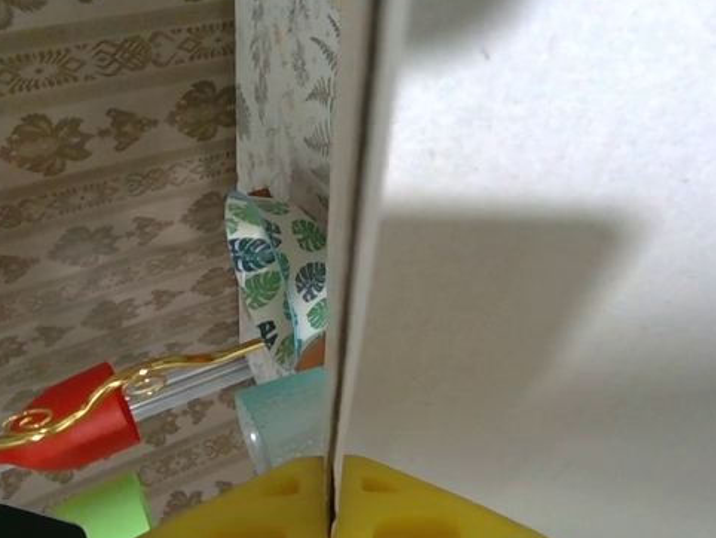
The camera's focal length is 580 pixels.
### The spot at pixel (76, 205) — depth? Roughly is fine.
21 in

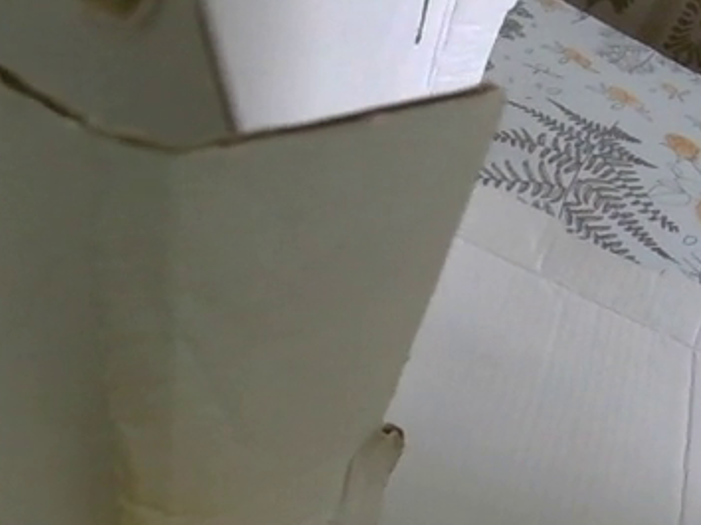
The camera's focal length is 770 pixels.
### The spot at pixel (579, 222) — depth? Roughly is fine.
12 in

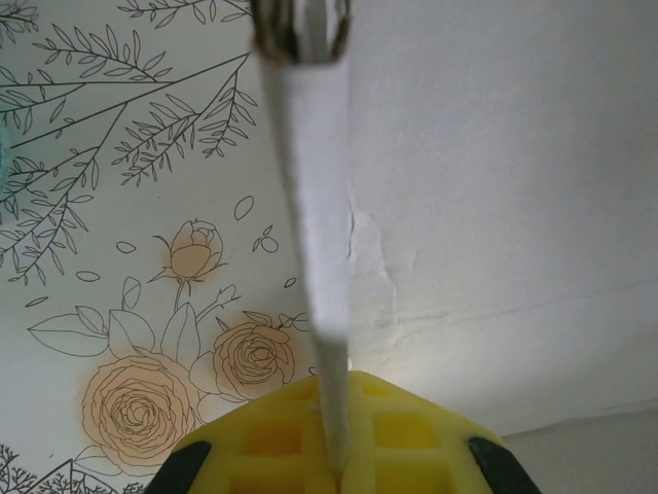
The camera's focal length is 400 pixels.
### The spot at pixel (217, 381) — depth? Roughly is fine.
5 in

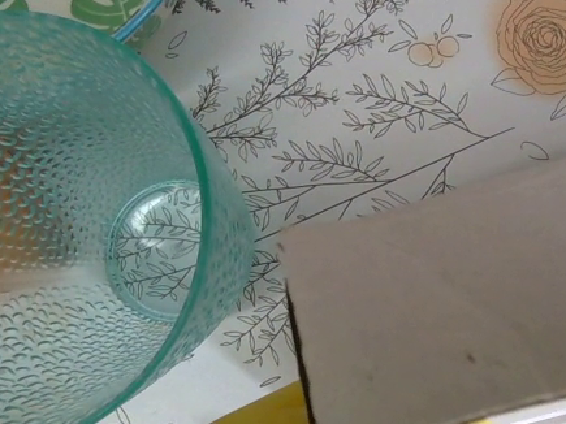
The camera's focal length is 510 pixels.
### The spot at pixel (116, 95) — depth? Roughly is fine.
5 in

